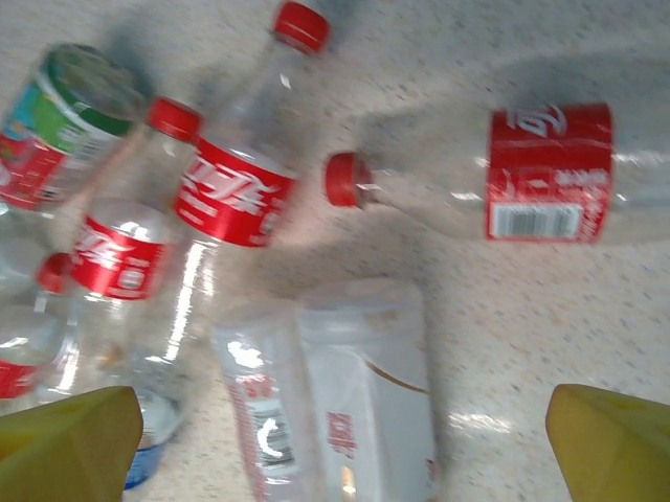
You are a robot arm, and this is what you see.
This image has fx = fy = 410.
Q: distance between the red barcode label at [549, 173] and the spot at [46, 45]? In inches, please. 15.4 in
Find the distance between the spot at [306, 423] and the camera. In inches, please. 9.0 in
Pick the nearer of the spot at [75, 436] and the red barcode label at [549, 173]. the spot at [75, 436]
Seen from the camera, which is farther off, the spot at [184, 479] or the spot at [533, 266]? the spot at [184, 479]
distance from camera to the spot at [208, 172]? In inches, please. 8.5 in
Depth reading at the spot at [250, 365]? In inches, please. 8.8 in
